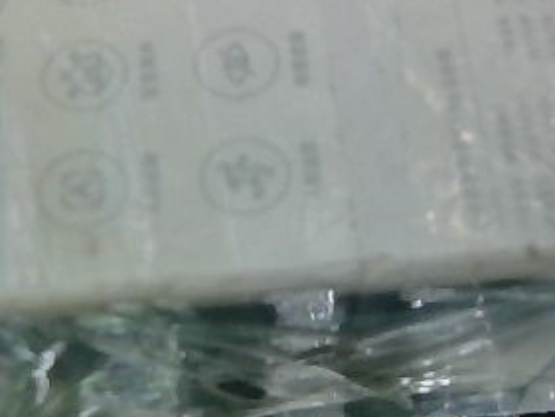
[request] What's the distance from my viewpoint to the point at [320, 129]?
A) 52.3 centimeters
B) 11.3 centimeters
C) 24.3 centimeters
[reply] B) 11.3 centimeters
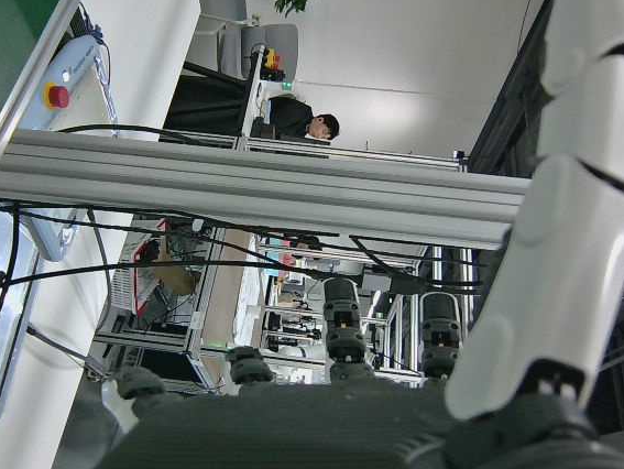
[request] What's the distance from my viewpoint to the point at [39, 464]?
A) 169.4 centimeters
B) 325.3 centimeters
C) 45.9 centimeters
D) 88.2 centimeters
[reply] D) 88.2 centimeters
